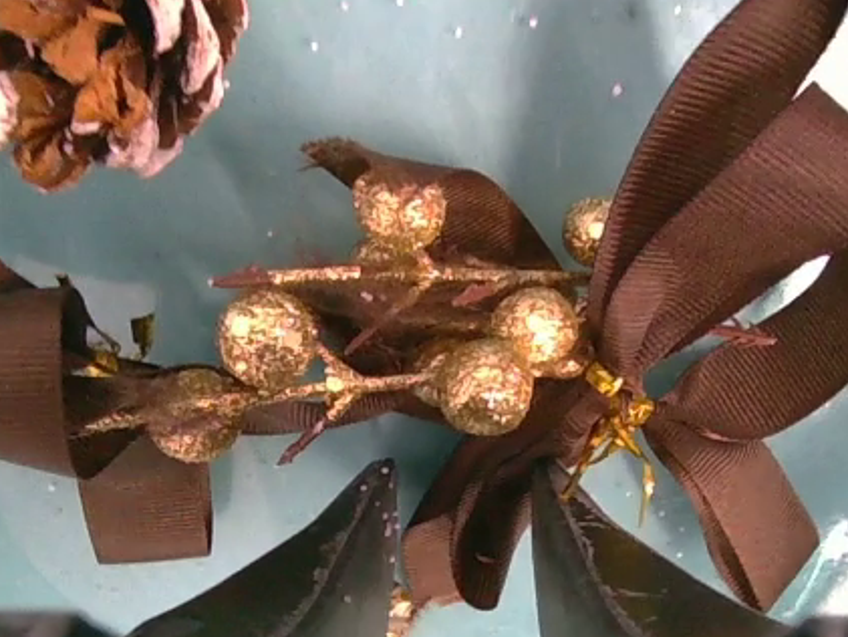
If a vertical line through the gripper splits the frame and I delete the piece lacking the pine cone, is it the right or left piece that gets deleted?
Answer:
Right
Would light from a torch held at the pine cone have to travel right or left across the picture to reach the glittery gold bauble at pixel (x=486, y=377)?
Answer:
Right
